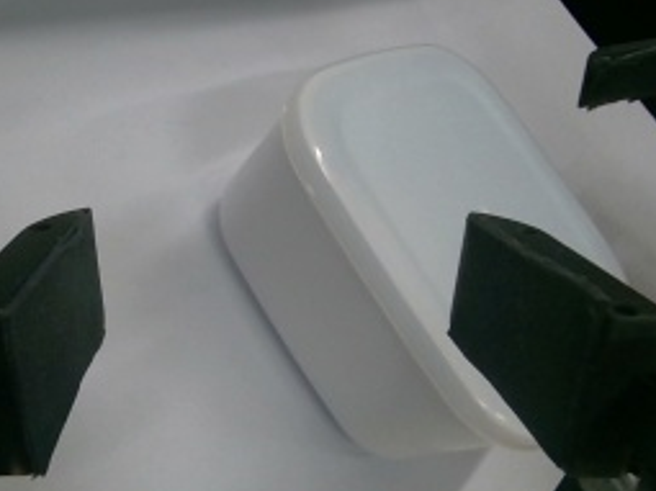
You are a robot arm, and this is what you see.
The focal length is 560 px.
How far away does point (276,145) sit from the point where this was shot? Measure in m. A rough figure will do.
Depth: 0.16 meters.
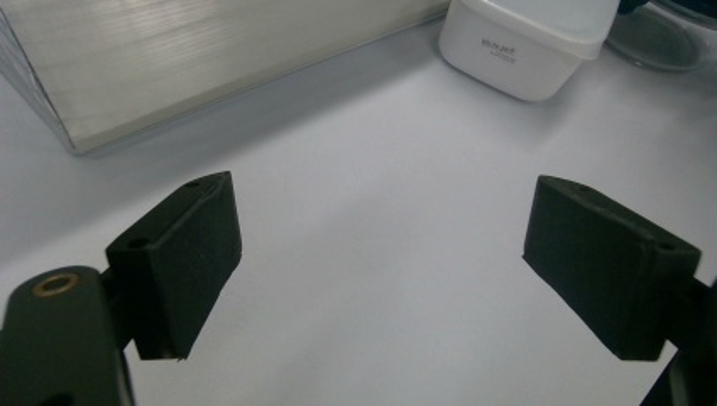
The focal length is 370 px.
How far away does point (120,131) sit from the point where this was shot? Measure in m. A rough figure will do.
Depth: 0.22 meters.
